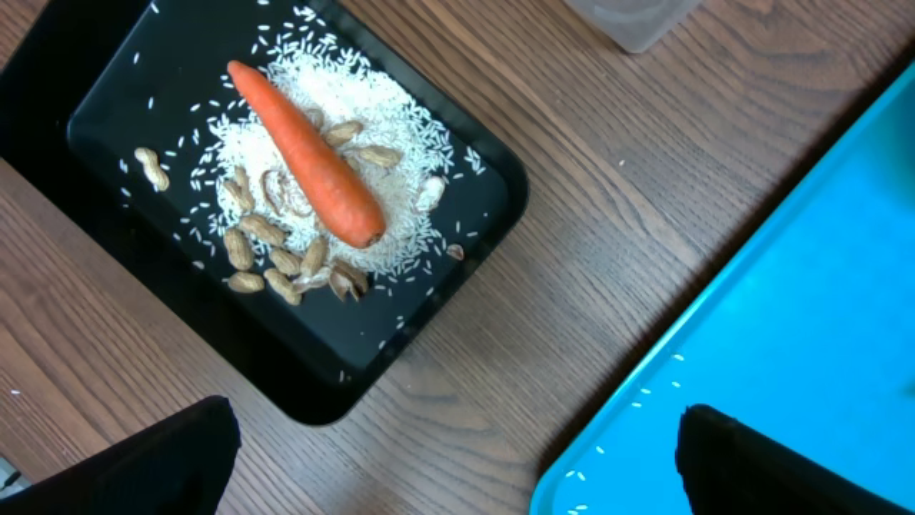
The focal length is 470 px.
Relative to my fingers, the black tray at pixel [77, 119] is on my left.
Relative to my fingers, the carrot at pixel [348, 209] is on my left.
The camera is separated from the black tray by 28.8cm.
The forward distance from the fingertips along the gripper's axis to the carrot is 15.3cm.
